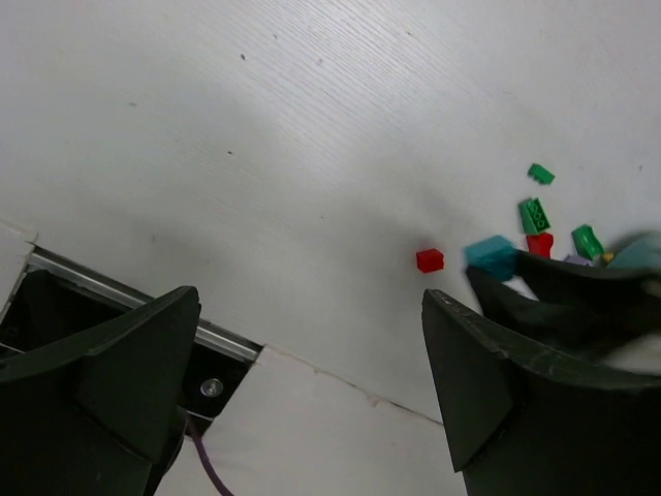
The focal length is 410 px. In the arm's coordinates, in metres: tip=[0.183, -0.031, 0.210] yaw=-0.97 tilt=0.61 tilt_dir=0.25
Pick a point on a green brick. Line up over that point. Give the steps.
Green brick: at (535, 222)
Where the gripper would land: (261, 198)
Error right in the image ≈ 0.256 m
Error up in the image ≈ -0.030 m
Image right, in the arm's axes = (cos(yaw), sin(yaw)) = (cos(-0.97), sin(-0.97)) = (0.565, -0.825)
Image up, in the arm's axes = (-sin(yaw), cos(yaw)) = (0.825, 0.565)
Move = error right × image right + error up × image up = 0.256 × (0.565, -0.825) + (-0.030) × (0.825, 0.565) = (0.120, -0.228) m
Target = tip + move = (0.183, -0.031) + (0.120, -0.228) = (0.303, -0.259) m
Length of the move = √(0.120² + (-0.228)²) = 0.258 m
Lined up before moving (within 0.02 m)? 0.258 ≥ 0.02, so no
